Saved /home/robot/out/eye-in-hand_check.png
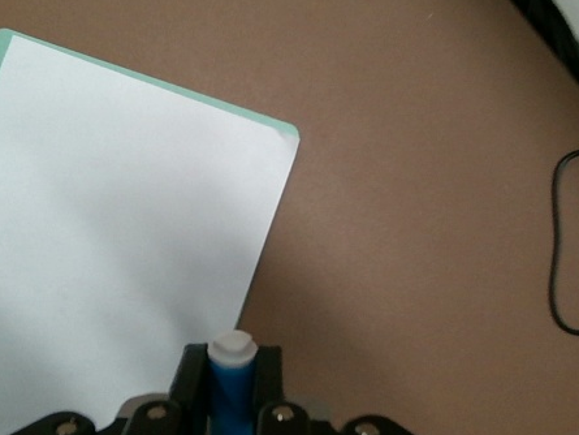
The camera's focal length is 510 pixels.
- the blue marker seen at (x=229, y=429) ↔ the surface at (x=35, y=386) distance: 24.7cm
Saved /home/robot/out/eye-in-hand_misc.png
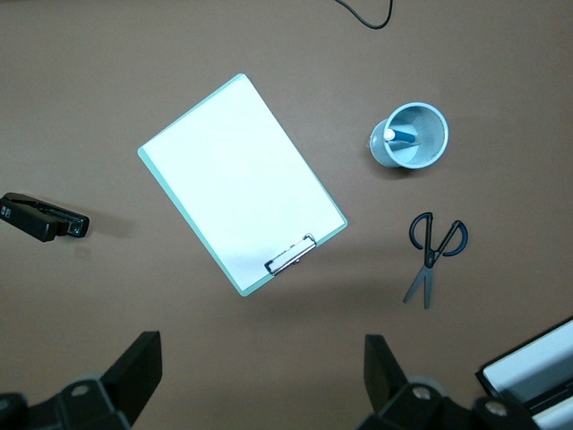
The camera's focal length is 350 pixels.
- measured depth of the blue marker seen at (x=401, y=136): 49.9cm
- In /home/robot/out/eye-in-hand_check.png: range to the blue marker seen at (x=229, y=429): 15.5cm
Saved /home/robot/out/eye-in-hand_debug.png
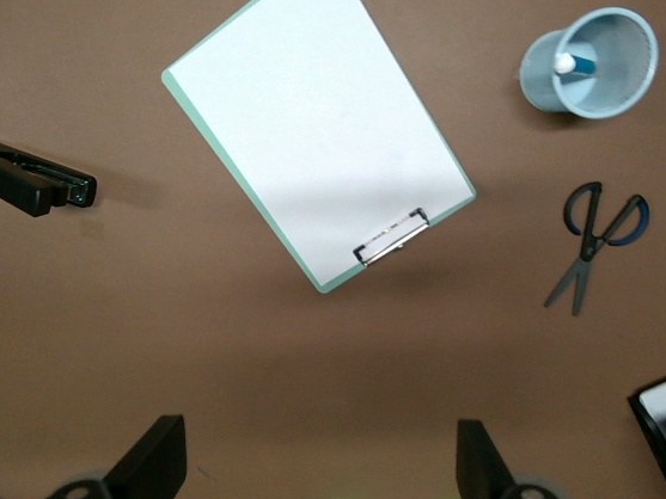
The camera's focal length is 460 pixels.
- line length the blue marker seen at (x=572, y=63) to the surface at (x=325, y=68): 24.5cm
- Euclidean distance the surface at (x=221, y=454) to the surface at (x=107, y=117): 46.4cm
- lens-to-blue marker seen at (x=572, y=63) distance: 37.5cm
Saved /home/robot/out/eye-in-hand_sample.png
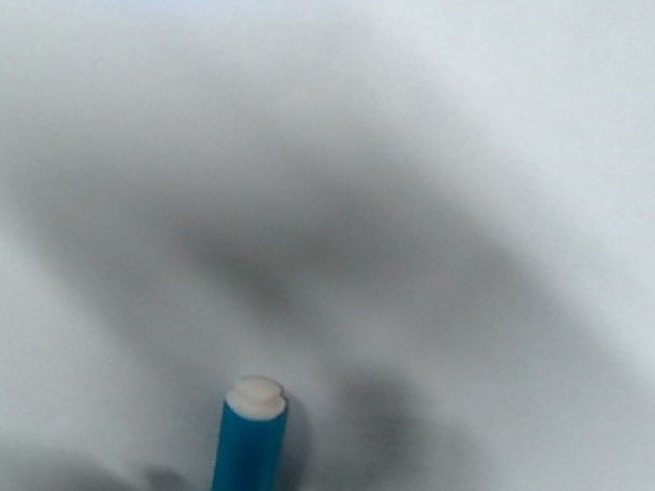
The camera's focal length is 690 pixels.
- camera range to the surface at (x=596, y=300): 17.4cm
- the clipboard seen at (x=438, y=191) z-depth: 16.9cm
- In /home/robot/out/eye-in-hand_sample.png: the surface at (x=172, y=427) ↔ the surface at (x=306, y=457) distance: 3.7cm
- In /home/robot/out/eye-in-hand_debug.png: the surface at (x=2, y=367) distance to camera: 63.6cm
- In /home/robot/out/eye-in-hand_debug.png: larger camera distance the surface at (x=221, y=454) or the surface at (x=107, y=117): the surface at (x=221, y=454)
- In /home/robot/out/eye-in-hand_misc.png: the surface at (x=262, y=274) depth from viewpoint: 59.0cm
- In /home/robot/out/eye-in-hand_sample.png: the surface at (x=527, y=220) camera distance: 17.0cm
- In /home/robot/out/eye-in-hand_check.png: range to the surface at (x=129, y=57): 33.7cm
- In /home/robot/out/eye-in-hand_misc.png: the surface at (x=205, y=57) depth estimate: 56.8cm
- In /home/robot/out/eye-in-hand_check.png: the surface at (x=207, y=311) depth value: 34.7cm
